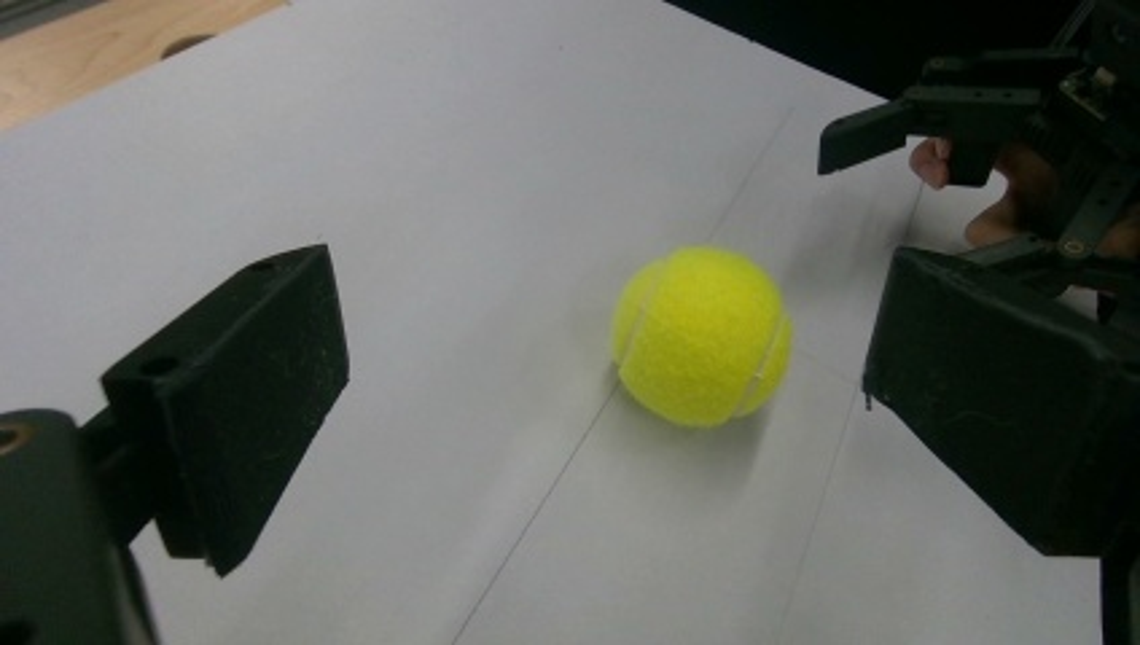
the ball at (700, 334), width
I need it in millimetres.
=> Best guess: 63 mm.
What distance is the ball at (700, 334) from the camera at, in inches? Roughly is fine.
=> Looks like 8 in.
